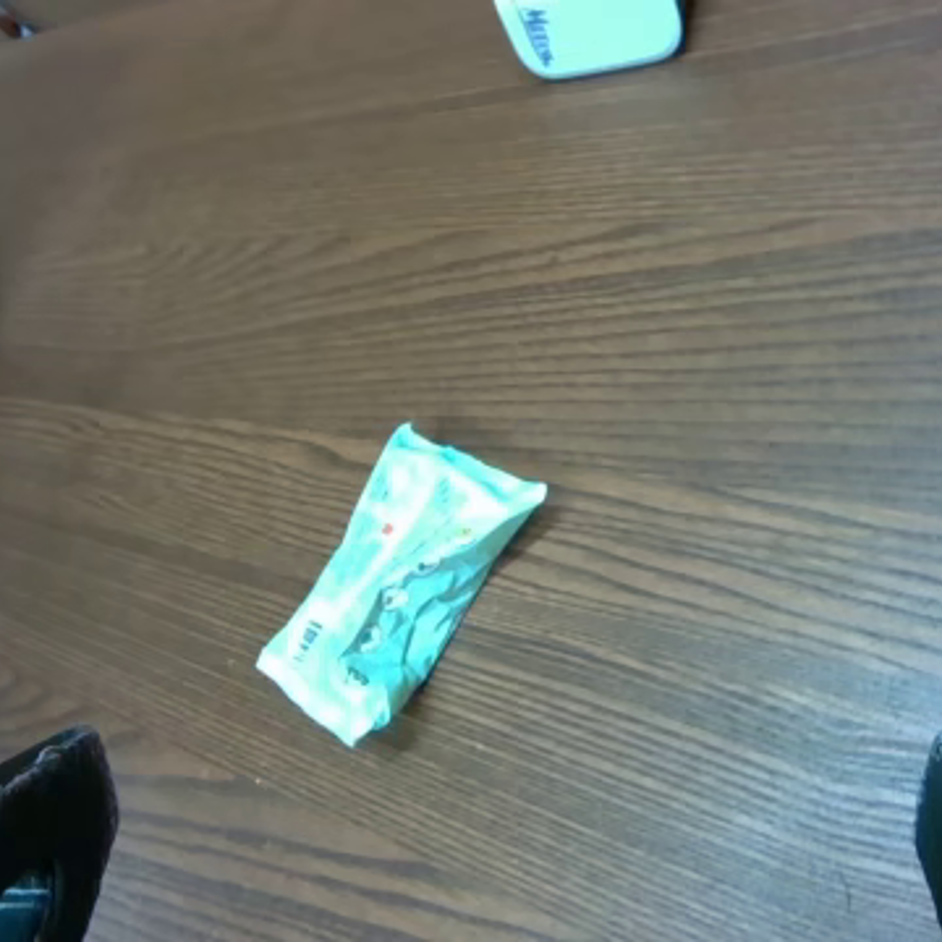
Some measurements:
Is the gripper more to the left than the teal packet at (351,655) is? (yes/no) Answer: No.
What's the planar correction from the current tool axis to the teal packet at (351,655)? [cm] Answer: left by 6.3, down by 13.3
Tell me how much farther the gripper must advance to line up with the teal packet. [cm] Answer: 19.8
